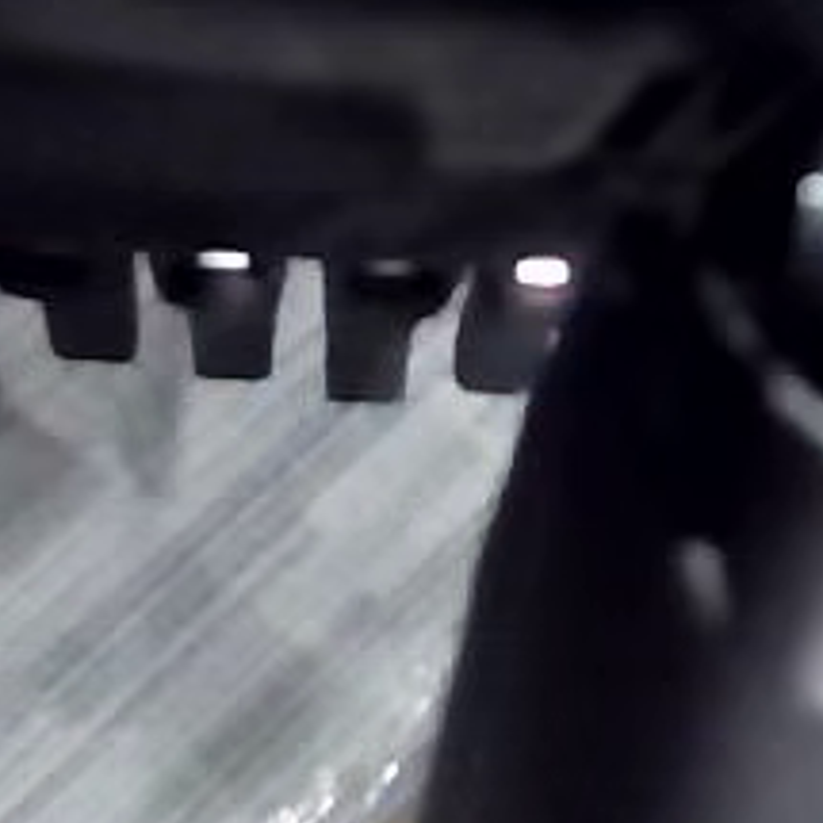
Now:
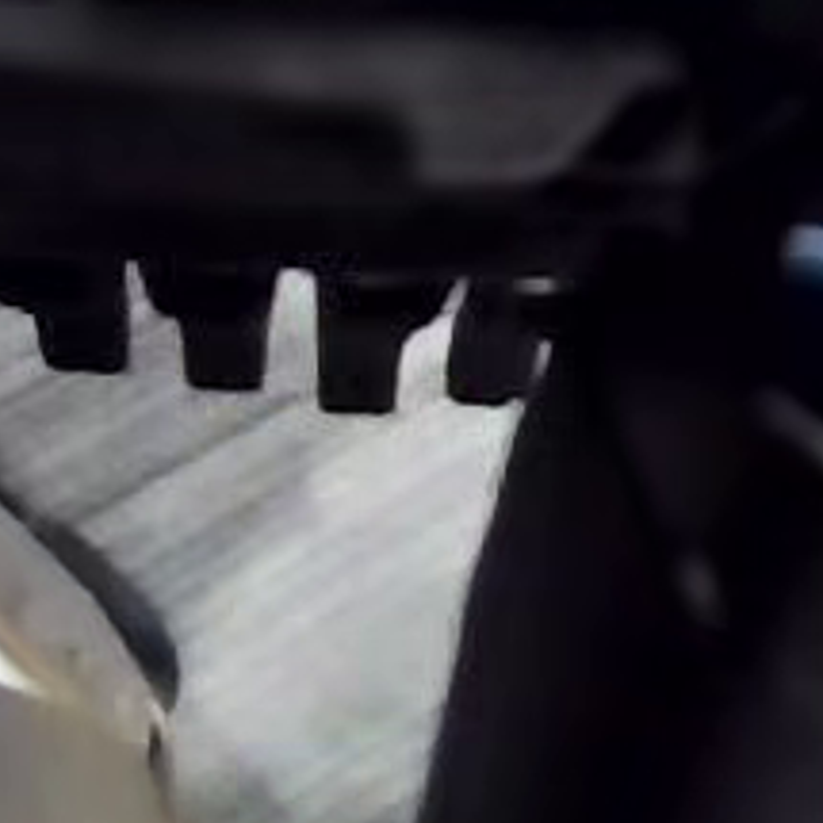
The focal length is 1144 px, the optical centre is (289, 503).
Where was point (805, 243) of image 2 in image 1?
moved
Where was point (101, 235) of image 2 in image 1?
on the gripper
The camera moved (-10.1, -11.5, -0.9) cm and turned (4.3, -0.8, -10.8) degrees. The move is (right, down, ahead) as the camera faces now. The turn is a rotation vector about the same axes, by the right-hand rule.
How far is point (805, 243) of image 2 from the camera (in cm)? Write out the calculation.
Match in image 1: it moved, so can't triangulate
Depth ≈ 4.9 cm
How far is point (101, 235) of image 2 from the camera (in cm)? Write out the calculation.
Match in image 1: it moves with the camera, so can't triangulate
Depth ≈ 6.6 cm
